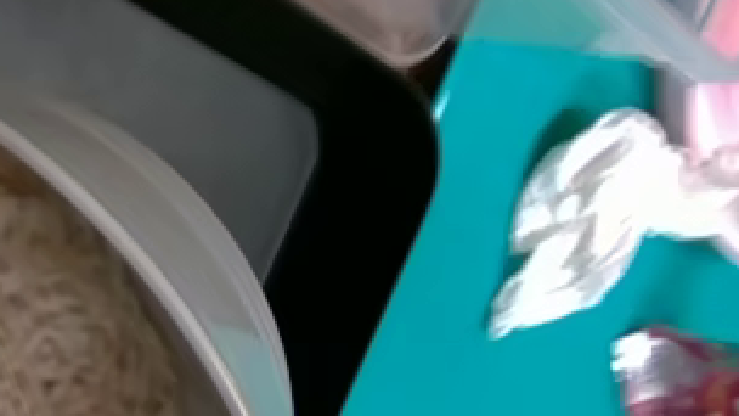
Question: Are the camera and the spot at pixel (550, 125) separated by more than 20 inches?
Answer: no

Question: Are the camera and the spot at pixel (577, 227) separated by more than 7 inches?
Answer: yes

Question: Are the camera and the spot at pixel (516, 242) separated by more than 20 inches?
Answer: no

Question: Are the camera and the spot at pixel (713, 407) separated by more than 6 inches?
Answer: yes

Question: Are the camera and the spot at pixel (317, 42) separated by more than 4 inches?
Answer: yes

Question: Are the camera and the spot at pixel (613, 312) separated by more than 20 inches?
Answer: no

